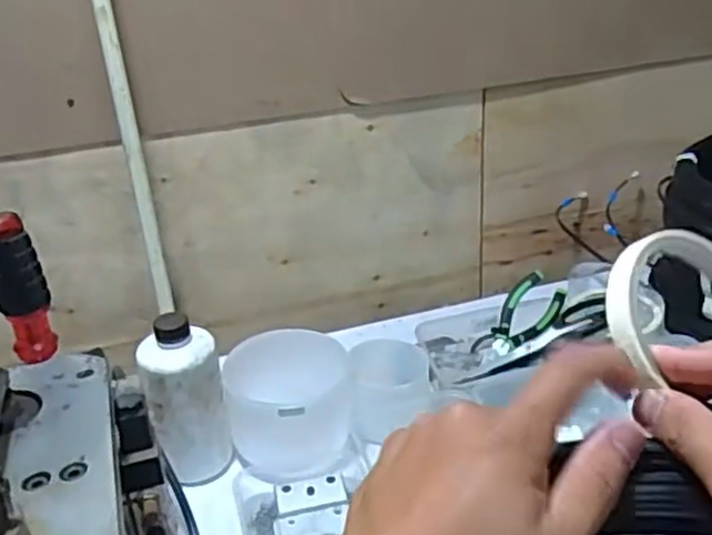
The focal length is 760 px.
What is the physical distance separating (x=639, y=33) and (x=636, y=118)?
11.7cm

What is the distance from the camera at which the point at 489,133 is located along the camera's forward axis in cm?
103.8

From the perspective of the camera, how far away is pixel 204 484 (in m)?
0.72

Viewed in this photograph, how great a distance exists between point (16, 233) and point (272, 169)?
49.1 centimetres

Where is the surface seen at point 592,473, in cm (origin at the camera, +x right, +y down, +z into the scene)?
(9.3, 8.0, 29.8)

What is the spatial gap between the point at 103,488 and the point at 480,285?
80.2 cm

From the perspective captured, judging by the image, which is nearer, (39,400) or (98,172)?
(39,400)

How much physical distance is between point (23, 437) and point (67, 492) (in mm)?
65

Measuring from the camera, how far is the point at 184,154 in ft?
2.99

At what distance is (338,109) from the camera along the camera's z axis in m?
0.95

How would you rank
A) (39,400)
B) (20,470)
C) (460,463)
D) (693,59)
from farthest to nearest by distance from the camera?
(693,59), (39,400), (20,470), (460,463)

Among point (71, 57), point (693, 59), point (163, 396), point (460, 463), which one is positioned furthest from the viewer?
point (693, 59)

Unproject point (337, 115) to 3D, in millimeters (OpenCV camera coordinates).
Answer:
(-23, -190, 958)

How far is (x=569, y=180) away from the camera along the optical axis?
1109mm

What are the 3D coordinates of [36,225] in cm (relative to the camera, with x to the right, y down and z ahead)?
(-37.9, -4.9, 90.4)

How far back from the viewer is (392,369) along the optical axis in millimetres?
758

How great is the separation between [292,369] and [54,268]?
0.37 metres

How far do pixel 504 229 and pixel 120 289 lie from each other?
54.4cm

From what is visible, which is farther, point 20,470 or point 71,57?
point 71,57

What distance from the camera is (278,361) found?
2.424ft

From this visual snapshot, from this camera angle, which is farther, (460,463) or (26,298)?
(26,298)

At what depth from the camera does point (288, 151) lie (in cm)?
96.3

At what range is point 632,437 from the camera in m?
0.31
